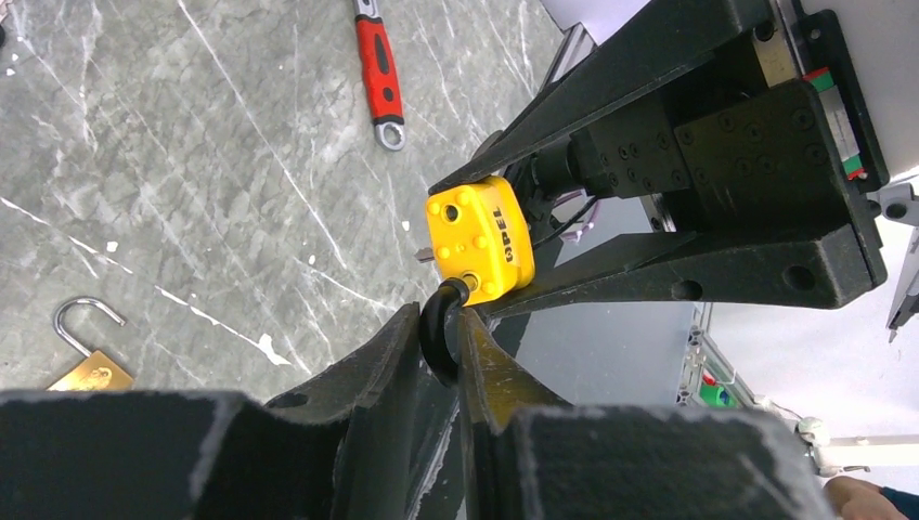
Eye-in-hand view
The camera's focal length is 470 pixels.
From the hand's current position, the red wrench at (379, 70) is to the left.
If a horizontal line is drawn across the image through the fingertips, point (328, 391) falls below it.
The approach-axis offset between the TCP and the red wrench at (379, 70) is 0.354m.
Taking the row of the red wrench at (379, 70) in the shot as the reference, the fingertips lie below it.
